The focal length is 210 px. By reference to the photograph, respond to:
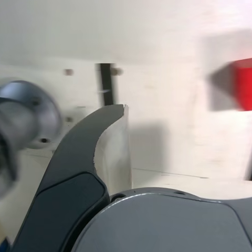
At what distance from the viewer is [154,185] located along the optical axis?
309mm

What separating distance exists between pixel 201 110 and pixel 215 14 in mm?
100

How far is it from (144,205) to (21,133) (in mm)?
239

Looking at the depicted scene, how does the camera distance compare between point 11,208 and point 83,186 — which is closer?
point 83,186

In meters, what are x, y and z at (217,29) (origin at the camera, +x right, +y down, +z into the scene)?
(0.090, -0.095, 0.200)

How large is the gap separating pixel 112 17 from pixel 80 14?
1.44 inches

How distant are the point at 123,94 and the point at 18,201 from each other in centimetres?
33.0

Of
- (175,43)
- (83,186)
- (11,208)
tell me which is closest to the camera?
(83,186)

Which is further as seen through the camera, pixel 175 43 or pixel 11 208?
pixel 11 208

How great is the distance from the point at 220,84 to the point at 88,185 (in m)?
0.202

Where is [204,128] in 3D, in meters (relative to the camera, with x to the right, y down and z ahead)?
(0.095, 0.004, 0.249)

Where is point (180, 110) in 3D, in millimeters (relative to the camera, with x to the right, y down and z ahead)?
(65, -19, 246)

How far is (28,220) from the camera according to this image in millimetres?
62

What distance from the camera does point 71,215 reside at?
62mm

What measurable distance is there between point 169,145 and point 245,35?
146mm

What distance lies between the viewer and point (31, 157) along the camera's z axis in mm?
345

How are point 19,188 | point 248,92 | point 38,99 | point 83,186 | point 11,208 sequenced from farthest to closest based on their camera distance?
1. point 11,208
2. point 19,188
3. point 38,99
4. point 248,92
5. point 83,186

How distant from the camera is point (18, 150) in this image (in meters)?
0.254

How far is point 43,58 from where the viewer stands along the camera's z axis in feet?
0.850

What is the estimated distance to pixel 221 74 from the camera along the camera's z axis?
0.712 ft

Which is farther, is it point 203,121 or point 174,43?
point 203,121

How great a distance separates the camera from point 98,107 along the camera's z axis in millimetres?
272

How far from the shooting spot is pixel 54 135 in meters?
0.301
